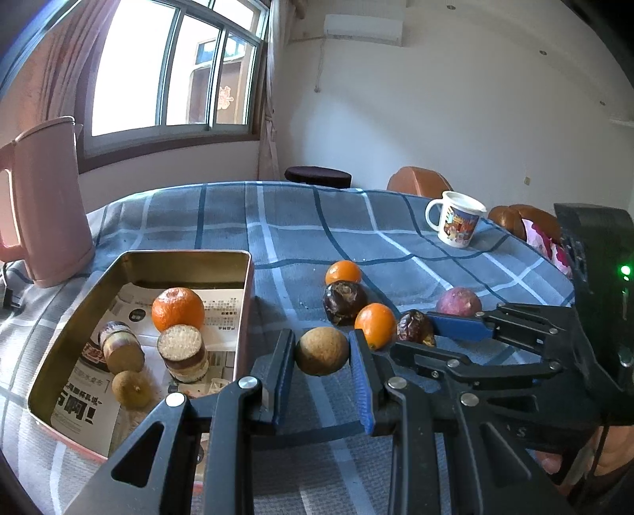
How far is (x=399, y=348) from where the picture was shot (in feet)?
0.478

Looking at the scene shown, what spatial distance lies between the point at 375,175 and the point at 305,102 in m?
1.098

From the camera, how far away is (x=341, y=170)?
2429mm

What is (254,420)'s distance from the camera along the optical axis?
6.5cm

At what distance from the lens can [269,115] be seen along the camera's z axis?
201.2cm

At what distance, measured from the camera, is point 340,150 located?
2323 millimetres

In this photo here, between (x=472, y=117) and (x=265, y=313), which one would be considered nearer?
(x=265, y=313)

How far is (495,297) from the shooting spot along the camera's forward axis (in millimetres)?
295

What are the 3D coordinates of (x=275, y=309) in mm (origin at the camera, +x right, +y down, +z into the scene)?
(-42, 35, 228)

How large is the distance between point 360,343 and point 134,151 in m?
1.364

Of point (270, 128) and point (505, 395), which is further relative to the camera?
point (270, 128)

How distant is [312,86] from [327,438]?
2782 mm

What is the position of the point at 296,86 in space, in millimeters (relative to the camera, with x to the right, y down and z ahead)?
(-245, -1988, 2020)

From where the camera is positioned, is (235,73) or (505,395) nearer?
(505,395)

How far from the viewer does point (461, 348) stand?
20.4 centimetres

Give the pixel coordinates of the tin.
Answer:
[186,260]

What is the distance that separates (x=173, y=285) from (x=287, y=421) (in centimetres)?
18.7

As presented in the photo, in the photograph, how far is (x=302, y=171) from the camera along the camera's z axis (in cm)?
208.6
